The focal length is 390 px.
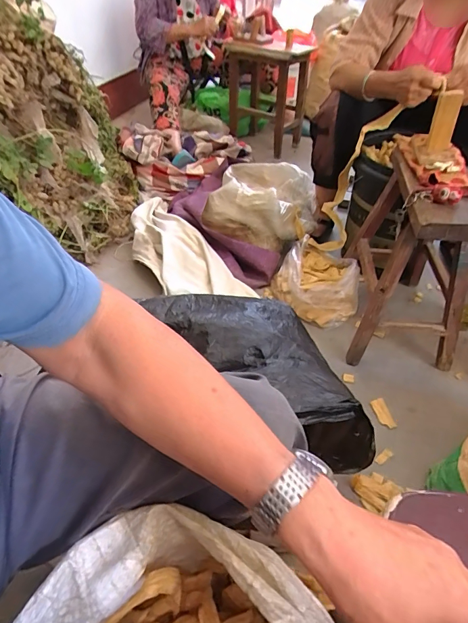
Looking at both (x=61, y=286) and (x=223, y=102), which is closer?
(x=61, y=286)

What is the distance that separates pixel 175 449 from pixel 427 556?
175 mm

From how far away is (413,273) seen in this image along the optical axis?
3.929 feet

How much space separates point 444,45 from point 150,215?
1046 millimetres

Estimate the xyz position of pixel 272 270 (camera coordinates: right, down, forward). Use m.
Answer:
(0.124, -0.131, 1.244)

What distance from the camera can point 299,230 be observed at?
1355mm

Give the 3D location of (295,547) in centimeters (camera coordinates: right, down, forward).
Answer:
(3.8, 14.7, 24.2)

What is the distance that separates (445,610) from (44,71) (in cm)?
141.8

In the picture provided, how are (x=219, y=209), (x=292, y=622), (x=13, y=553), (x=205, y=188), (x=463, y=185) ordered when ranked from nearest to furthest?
(x=292, y=622) → (x=13, y=553) → (x=463, y=185) → (x=219, y=209) → (x=205, y=188)

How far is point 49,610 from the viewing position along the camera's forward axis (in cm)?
36.6

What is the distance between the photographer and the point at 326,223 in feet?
4.598

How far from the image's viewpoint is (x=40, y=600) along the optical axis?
1.186 feet

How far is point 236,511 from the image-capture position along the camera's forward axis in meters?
0.404

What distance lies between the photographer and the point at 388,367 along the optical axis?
3.483ft

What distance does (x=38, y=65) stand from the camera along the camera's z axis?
43.70 inches

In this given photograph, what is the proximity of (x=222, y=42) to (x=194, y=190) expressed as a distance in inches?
37.38

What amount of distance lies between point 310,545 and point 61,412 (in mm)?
270

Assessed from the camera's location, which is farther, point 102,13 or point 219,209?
point 102,13

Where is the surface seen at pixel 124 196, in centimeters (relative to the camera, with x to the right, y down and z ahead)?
(-43.1, -45.2, 153.5)

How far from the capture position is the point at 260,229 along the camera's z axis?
4.182 ft

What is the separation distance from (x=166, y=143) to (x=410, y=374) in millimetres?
1336

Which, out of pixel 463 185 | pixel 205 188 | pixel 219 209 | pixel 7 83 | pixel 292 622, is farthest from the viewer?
pixel 205 188

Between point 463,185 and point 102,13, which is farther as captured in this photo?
point 102,13
